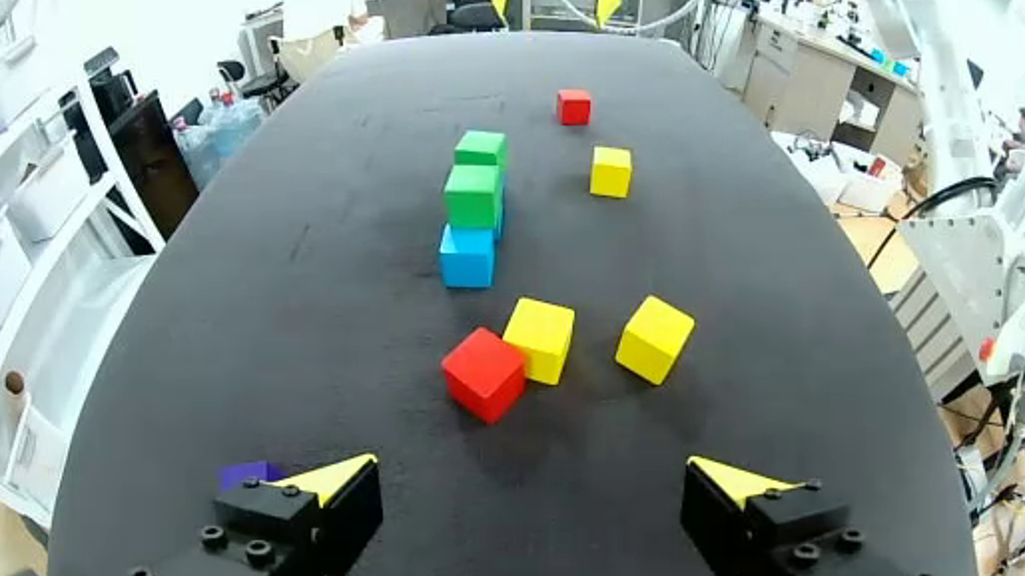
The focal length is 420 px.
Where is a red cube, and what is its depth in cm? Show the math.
Pixel: (481, 373)
Endpoints: (457, 345), (514, 402)
Apparent size = √((514 − 457)² + (402 − 345)²) = 81 px
Actual size ≈ 4.0 cm
Depth = focal length × actual size ÷ apparent size = 420 × 4.0 ÷ 81 = 20.7 cm
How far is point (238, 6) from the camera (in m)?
1.667
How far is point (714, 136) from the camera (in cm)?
42.6
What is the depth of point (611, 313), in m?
0.257
